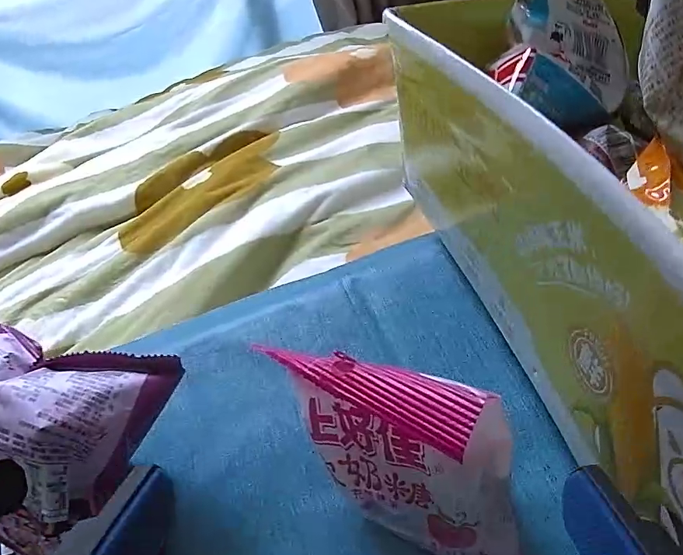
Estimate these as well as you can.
is the spot at pixel (x=174, y=114) nearer to camera compared to the spot at pixel (x=364, y=162)
Answer yes or no. Answer: no
Depth of the spot at pixel (x=381, y=543) from the viewer? In inches, please. Answer: 6.6 inches
How far away does the spot at pixel (x=501, y=134) sit from the point where this was shot? In inches, please. Answer: 5.5 inches
Can you tell if the spot at pixel (x=672, y=449) is more than 1 inch away from the camera? Answer yes or no. Answer: yes
